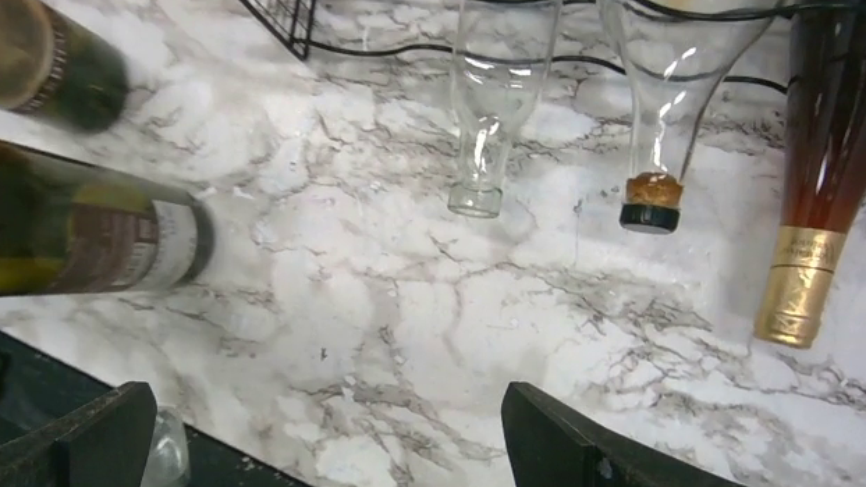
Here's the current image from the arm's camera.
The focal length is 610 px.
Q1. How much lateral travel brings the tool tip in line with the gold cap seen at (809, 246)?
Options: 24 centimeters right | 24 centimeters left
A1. 24 centimeters right

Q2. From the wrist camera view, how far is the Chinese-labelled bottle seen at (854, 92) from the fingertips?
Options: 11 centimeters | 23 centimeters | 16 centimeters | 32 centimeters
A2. 32 centimeters

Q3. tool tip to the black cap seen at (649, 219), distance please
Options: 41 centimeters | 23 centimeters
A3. 23 centimeters

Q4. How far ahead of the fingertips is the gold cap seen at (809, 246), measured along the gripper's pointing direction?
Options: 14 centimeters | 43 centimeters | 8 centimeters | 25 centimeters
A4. 14 centimeters

